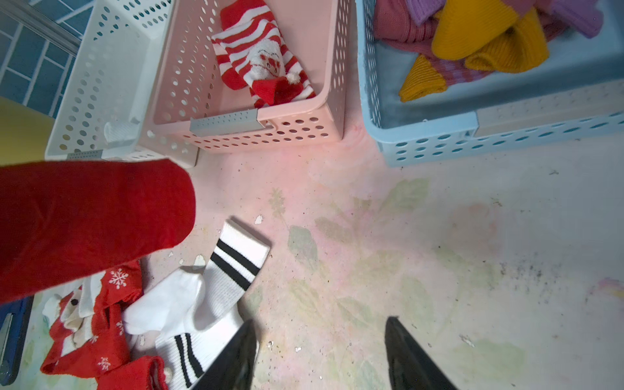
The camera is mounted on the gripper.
- the surface at <394, 299> range from camera: 20 cm
- the surface at <290, 275> range from camera: 24 cm
- the surface at <540, 373> range from camera: 16 cm
- the surface at <239, 242> range from camera: 27 cm
